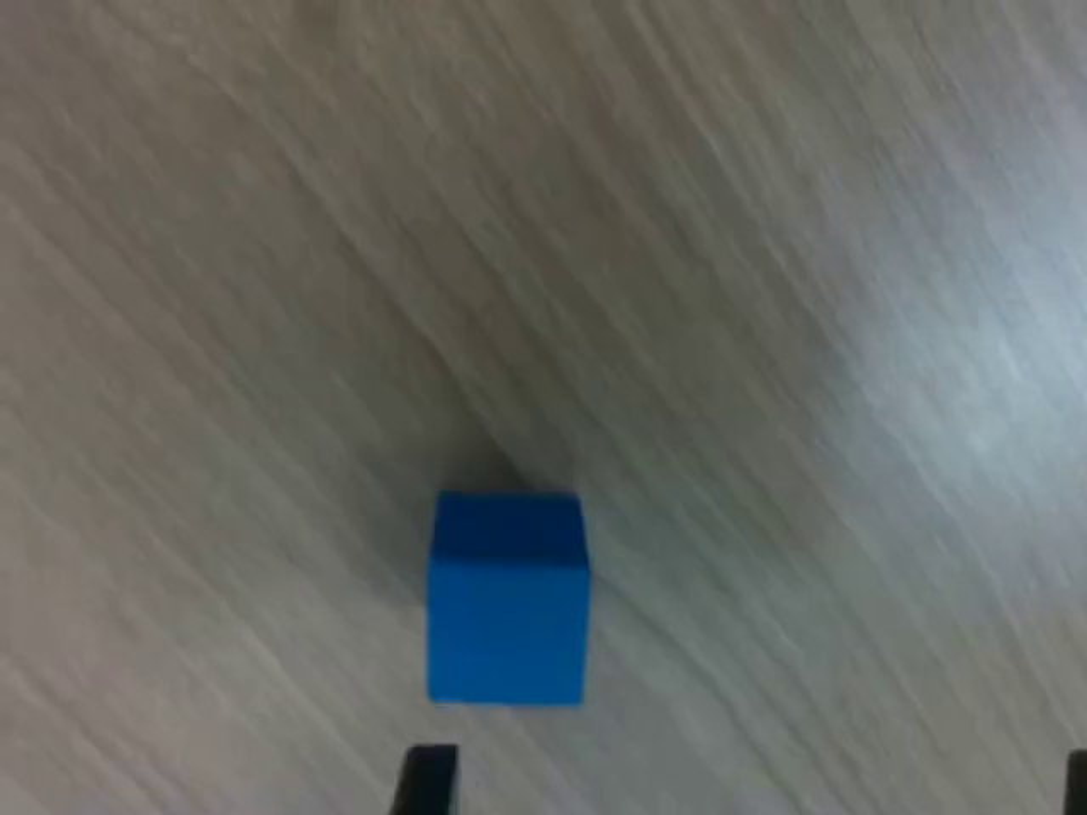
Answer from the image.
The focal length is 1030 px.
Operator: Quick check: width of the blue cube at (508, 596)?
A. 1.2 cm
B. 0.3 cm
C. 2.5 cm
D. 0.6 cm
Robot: C
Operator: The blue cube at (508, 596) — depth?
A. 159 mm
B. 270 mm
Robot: A
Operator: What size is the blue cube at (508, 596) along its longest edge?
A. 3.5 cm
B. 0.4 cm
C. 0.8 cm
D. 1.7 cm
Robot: A
